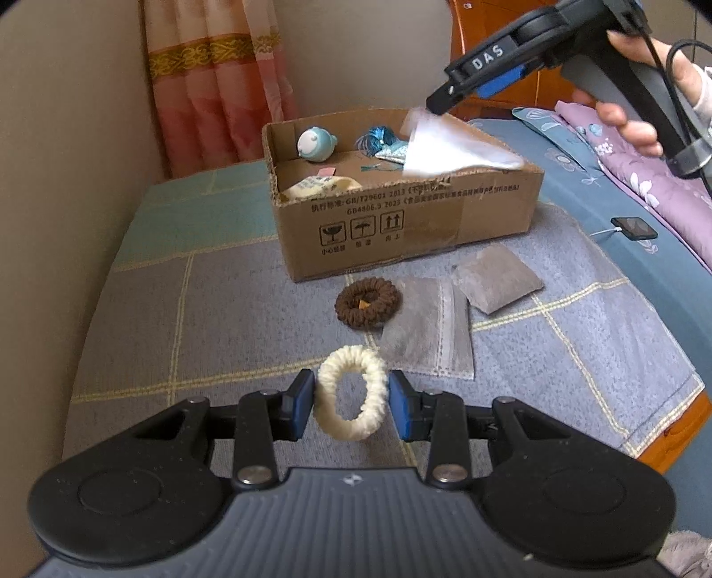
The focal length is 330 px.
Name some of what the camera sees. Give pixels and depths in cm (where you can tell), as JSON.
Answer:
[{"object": "brown ring", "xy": [367, 303]}, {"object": "cardboard box", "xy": [400, 214], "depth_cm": 25.7}, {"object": "cream scrunchie", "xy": [350, 398], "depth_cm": 20.7}, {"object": "blanket", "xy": [214, 329], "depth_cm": 24.5}]

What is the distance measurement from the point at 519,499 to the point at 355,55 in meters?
1.233

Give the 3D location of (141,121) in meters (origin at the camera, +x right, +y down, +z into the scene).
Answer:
(-0.409, -0.344, 0.474)

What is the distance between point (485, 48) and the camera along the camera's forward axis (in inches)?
5.85

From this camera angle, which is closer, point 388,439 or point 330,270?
point 388,439

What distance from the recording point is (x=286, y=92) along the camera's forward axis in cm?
74.5

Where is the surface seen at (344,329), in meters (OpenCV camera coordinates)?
(-0.007, 0.023, 0.245)

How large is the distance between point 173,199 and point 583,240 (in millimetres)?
527

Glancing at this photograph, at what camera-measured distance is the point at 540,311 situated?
9.95 inches

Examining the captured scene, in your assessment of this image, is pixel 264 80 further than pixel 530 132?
No

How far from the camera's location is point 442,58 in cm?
97.8

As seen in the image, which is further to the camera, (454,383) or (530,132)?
(530,132)

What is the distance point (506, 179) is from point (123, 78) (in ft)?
1.999

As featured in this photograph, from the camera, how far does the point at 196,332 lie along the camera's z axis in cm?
24.2

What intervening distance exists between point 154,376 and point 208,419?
169 millimetres

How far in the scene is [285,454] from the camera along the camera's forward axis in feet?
0.590

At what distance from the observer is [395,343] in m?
0.222

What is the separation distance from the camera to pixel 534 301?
26.1 cm
